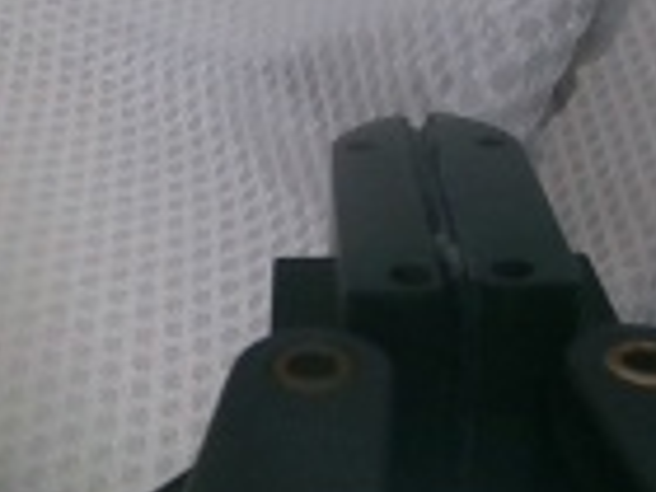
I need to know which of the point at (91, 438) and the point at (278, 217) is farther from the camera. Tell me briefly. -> the point at (278, 217)
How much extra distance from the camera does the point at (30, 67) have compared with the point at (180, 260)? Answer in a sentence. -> The point at (30, 67) sits 3 centimetres further back.
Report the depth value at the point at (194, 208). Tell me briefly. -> About 16 centimetres from the camera.
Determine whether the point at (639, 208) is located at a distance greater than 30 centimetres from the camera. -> No
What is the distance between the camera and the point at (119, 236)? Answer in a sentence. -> The point at (119, 236) sits about 16 centimetres away.
